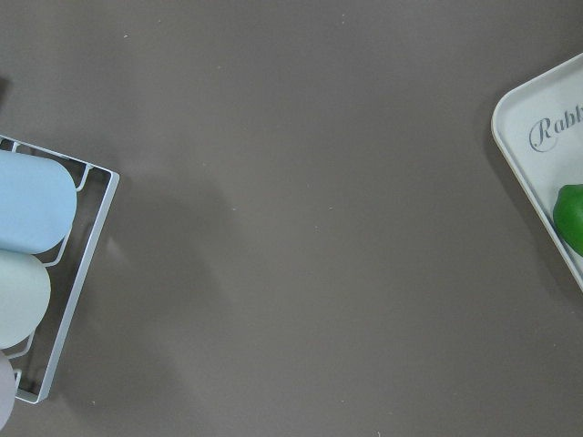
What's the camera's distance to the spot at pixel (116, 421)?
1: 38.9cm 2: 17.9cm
1
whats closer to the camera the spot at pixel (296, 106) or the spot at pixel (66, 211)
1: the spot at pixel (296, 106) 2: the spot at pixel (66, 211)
2
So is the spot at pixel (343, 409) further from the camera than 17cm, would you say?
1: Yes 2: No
1
